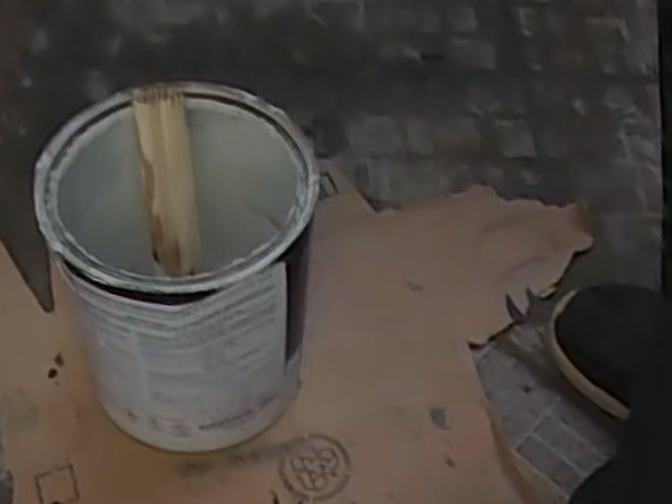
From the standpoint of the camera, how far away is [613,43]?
1017 mm

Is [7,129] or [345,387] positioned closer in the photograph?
[345,387]

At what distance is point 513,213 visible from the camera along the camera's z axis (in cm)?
80.0

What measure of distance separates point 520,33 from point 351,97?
0.223m

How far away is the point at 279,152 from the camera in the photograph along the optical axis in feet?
1.939

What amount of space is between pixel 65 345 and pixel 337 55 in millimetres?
444

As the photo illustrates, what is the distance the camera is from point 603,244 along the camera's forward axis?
783 mm

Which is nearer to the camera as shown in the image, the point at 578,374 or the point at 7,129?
the point at 578,374

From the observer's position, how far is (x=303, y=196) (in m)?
0.520

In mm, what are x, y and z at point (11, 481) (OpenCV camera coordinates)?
(-228, 162, 615)

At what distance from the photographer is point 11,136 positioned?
2.686 ft

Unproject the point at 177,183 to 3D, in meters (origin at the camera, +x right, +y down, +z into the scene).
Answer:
(-0.105, -0.045, 0.581)

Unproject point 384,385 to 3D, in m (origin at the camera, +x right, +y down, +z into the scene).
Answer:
(0.038, 0.104, 0.677)

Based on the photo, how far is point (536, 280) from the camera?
0.754 metres

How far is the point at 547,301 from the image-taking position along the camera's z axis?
737mm

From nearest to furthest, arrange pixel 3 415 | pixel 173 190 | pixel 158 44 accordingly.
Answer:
pixel 173 190, pixel 3 415, pixel 158 44

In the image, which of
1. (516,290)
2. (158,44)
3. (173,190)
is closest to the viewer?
(173,190)

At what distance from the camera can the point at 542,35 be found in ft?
3.305

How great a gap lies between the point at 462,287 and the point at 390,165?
0.158 meters

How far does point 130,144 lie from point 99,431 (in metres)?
0.217

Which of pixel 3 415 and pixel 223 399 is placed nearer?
pixel 223 399

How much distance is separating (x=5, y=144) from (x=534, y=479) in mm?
549

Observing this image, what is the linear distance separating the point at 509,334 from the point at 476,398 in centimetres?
6.8
